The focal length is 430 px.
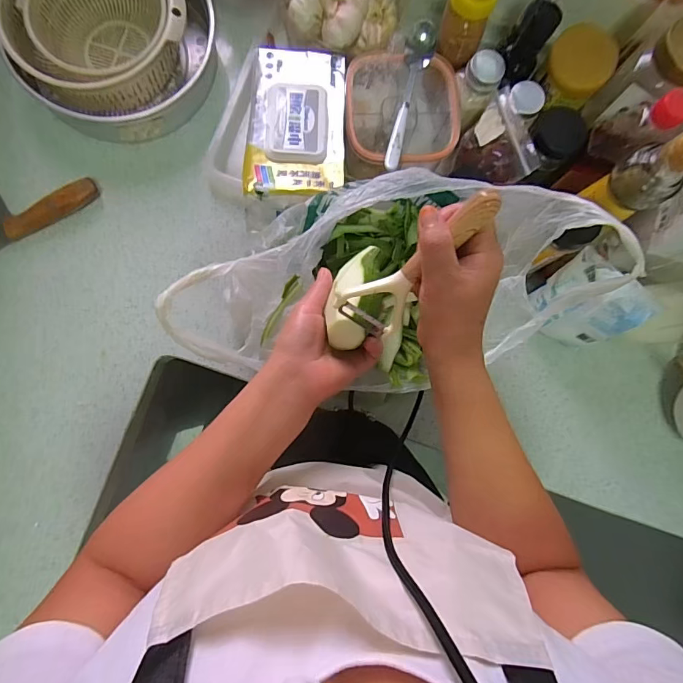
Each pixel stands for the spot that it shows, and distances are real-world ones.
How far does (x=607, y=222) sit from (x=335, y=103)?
0.338 metres

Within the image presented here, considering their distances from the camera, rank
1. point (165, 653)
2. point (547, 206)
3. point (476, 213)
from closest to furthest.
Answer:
1. point (165, 653)
2. point (476, 213)
3. point (547, 206)

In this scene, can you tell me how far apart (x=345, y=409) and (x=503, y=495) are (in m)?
0.198

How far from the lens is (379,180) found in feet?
1.421

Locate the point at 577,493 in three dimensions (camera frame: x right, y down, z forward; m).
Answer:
(0.314, 0.203, 0.575)

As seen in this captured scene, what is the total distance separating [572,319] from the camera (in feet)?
1.736

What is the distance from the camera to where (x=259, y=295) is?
1.387 ft

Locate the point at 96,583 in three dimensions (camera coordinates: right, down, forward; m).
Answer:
(-0.170, 0.168, 0.286)

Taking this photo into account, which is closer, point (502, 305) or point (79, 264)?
point (502, 305)

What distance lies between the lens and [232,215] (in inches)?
23.00

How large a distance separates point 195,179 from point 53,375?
317 millimetres

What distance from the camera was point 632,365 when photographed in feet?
2.001

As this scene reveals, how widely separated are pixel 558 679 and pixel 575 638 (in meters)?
0.062

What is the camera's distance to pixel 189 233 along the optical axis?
57.6cm

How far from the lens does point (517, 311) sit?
44.1 cm

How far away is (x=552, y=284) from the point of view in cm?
53.8

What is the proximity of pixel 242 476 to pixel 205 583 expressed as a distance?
0.356 feet

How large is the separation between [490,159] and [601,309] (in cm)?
21.6

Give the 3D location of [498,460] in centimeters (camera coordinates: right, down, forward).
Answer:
(12.0, 9.1, 33.0)

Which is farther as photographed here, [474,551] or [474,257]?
[474,257]

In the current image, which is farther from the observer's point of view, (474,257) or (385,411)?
(385,411)

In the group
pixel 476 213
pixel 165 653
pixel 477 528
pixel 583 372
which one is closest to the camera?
pixel 165 653

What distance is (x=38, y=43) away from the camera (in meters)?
0.533
